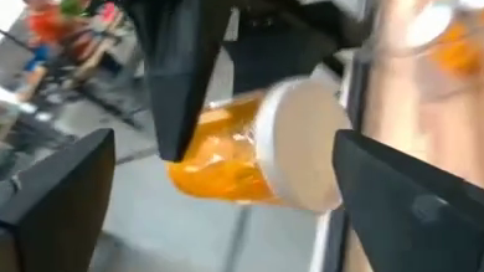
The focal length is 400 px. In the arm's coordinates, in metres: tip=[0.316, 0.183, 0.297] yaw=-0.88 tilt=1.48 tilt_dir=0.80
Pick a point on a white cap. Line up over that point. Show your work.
White cap: at (305, 148)
Where the gripper would land: below the image
Gap right in the image ≈ 0.005 m
Gap up in the image ≈ 0.020 m
Image right, in the arm's axes = (cos(yaw), sin(yaw)) = (cos(-0.88), sin(-0.88)) = (0.637, -0.771)
Image up, in the arm's axes = (-sin(yaw), cos(yaw)) = (0.771, 0.637)
Move = gap right × image right + gap up × image up = 0.005 × (0.637, -0.771) + 0.020 × (0.771, 0.637) = (0.019, 0.009) m
New position = tip + move = (0.316, 0.183) + (0.019, 0.009) = (0.335, 0.192) m
Distance to move = √(0.019² + 0.009²) = 0.021 m
Lined up before moving (within 0.02 m)? 0.021 ≥ 0.02, so no
